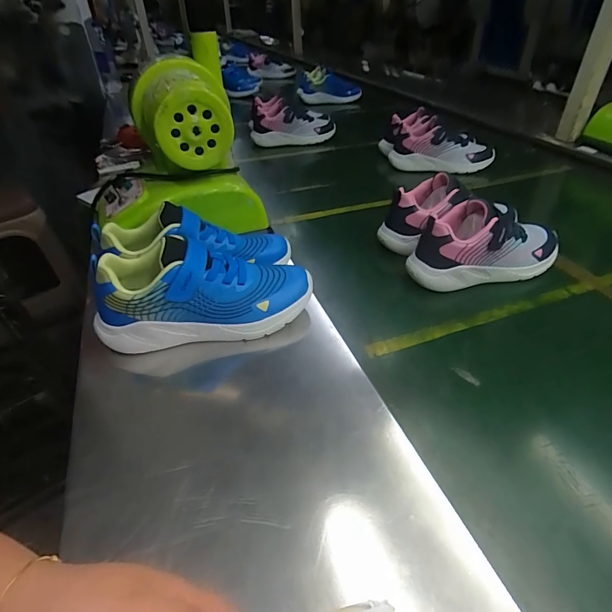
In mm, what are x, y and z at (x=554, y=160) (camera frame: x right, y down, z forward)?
(562, -329, 884)

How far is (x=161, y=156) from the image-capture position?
0.573m

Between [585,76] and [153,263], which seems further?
[585,76]

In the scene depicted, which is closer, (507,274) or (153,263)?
(153,263)

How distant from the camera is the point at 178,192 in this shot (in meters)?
0.520

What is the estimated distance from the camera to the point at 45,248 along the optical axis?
140.1 cm

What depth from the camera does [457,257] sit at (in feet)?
1.631

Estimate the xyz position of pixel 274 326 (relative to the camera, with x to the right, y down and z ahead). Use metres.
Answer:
(-0.034, 0.022, 0.422)

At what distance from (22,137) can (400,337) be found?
1668mm

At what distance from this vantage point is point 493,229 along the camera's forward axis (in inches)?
19.32

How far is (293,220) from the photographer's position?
72.1 centimetres

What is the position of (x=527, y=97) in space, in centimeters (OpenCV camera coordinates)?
(93.3, -88.0, 164.4)

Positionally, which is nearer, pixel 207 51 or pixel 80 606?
pixel 80 606

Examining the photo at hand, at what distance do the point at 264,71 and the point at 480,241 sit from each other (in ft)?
5.471

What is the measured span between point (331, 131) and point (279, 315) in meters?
0.771

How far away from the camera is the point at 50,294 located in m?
1.464

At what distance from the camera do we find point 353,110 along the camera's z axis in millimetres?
1390

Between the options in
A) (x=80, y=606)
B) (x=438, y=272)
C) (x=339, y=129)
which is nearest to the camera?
(x=80, y=606)

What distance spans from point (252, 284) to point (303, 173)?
0.686 metres

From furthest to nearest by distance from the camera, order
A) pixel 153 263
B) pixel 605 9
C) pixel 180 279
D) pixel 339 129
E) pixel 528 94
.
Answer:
pixel 528 94, pixel 339 129, pixel 605 9, pixel 153 263, pixel 180 279

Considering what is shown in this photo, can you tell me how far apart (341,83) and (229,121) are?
3.460 ft

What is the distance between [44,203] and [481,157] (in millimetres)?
1617

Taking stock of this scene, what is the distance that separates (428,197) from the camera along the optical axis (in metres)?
0.603
